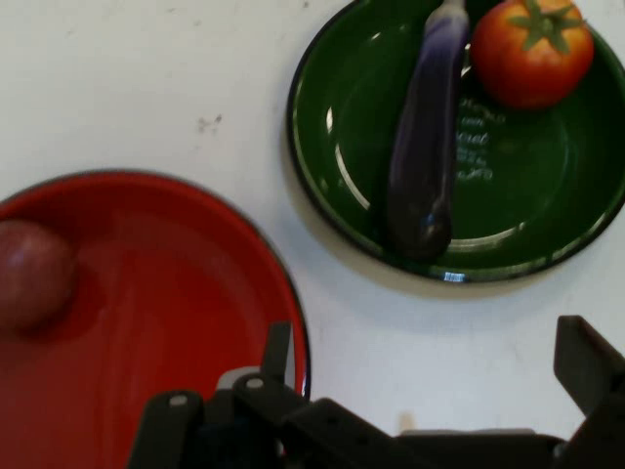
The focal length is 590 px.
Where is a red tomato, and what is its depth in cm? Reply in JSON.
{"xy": [532, 46], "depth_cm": 36.4}
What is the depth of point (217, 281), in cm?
37.4
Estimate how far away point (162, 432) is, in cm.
11.1
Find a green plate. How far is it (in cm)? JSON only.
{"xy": [541, 175], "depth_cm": 39.8}
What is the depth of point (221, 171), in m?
0.408
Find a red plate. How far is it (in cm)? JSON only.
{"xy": [183, 285], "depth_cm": 37.7}
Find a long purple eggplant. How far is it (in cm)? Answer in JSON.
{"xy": [424, 151], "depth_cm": 36.0}
